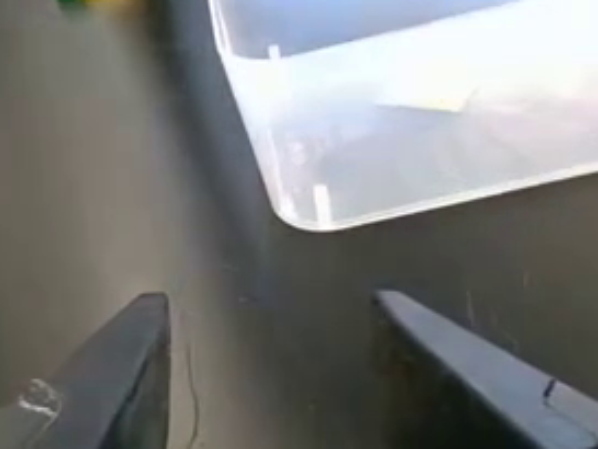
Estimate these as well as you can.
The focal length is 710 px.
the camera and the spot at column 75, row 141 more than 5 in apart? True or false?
true

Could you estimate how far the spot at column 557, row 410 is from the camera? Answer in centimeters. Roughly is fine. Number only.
7

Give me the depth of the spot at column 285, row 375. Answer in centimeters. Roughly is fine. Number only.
23

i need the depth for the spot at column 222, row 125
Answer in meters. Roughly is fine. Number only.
0.34

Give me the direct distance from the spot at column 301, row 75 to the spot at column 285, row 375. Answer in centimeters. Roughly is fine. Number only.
10

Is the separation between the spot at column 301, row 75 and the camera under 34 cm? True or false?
true

